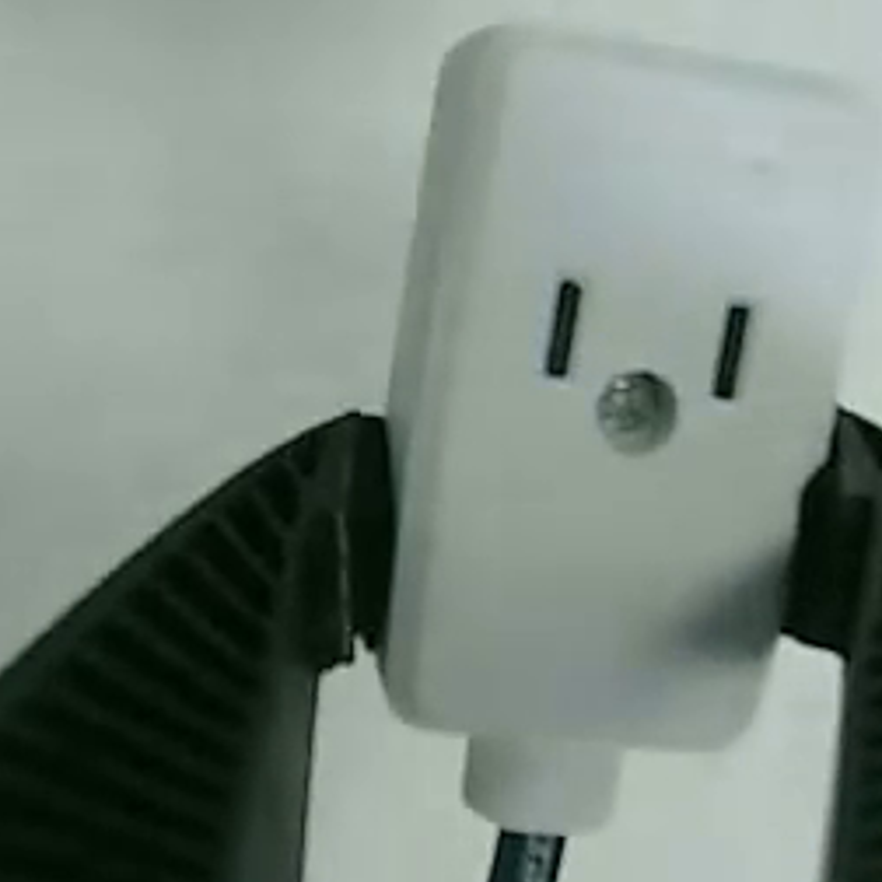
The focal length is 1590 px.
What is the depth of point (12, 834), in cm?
8.7
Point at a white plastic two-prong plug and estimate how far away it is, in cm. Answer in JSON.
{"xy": [638, 260], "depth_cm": 11.8}
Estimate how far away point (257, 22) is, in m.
0.18
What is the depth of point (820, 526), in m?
0.12
